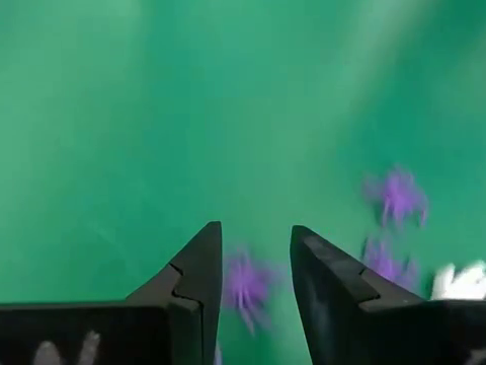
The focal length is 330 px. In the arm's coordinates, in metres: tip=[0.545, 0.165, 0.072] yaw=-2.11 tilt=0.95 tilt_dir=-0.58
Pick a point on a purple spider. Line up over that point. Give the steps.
Purple spider: pixel (246, 284)
Spot straight below the gripper: (242, 277)
Offset right in the image: about 0.002 m
Offset up in the image: about -0.003 m
Image right, in the arm's axes = (cos(yaw), sin(yaw)) = (cos(-2.11), sin(-2.11)) = (-0.513, -0.858)
Image up, in the arm's axes = (-sin(yaw), cos(yaw)) = (0.858, -0.513)
Move = offset right * image right + offset up * image up = 0.002 * (-0.513, -0.858) + (-0.003) * (0.858, -0.513) = (-0.004, 0.000) m
New position = tip + move = (0.545, 0.165) + (-0.004, 0.000) = (0.541, 0.165) m
Length of the move = sqrt((-0.004)^2 + 0.000^2) = 0.004 m
Lined up already (within 0.02 m)? 0.004 < 0.02, so yes
